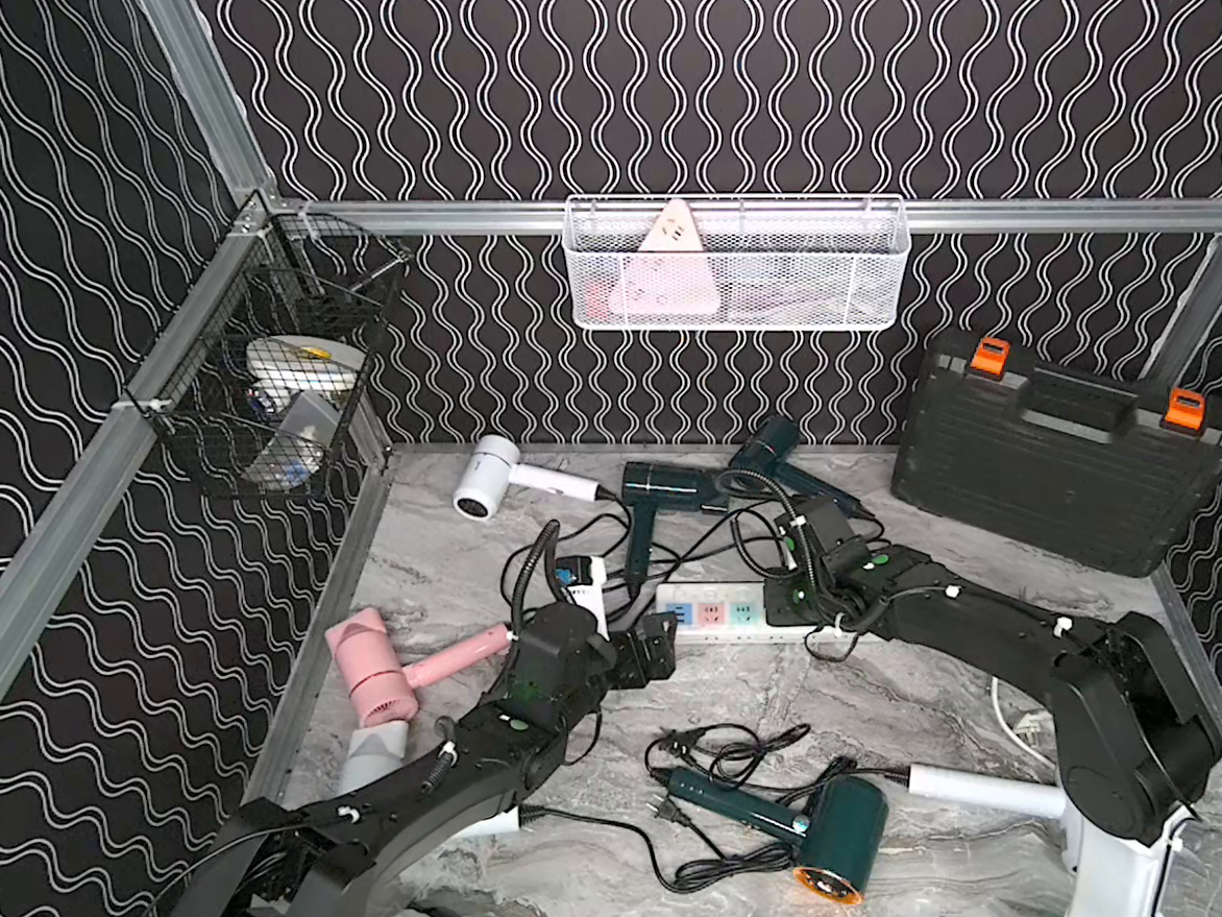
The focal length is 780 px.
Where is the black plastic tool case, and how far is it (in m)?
(1106, 476), 0.952 m
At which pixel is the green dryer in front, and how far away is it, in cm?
(838, 833), 81.5 cm
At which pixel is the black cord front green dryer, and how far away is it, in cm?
(743, 751), 87.8 cm
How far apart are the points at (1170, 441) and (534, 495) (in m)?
0.837
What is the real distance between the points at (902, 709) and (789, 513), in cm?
36.0
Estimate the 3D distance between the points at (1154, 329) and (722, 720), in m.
0.818
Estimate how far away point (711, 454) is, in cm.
124.2
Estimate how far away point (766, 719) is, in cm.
94.9
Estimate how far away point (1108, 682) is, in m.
0.556
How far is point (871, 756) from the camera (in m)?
0.922
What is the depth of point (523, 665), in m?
0.668
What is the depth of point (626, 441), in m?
1.270
